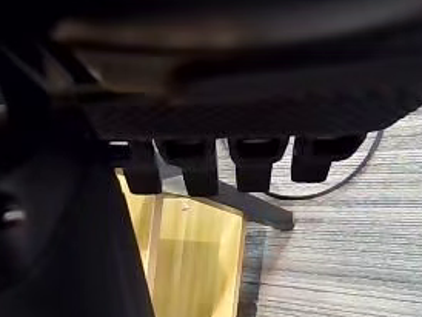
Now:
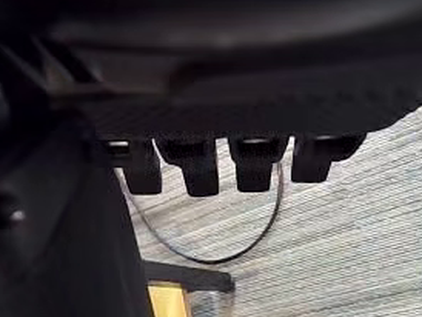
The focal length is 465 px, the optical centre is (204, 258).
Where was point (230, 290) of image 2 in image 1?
[287, 230]
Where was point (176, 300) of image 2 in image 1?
[233, 226]
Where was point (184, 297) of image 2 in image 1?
[242, 225]
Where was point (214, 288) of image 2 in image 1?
[272, 224]
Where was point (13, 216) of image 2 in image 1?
on the gripper
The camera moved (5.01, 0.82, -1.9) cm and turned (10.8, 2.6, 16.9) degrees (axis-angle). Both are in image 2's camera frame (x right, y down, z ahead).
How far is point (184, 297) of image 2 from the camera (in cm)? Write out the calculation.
Same point in image 1: (242, 225)
Lens distortion: small
Corrected for the turn = (242, 225) rotated by (-10.8, -2.6, -16.9) degrees = (223, 305)
Parallax in x = 223 - 184 = 39 px
Pixels from centre = 223 - 204 = 19 px
Depth = (focal length · move right - pixels from centre · move ahead) / parallax = (465 · 5.01 - 19 · (-1.9)) / 39 = (2329.65 - (-36.1)) / 39 = 2365.75 / 39 = 60.7 cm
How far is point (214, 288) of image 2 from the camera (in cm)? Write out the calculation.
Same point in image 1: (272, 224)
Lens distortion: small
Corrected for the turn = (272, 224) rotated by (-10.8, -2.6, -16.9) degrees = (251, 295)
Parallax in x = 251 - 214 = 37 px
Pixels from centre = 251 - 204 = 47 px
Depth = (focal length · move right - pixels from centre · move ahead) / parallax = (465 · 5.01 - 47 · (-1.9)) / 37 = (2329.65 - (-89.3)) / 37 = 2418.95 / 37 = 65.4 cm
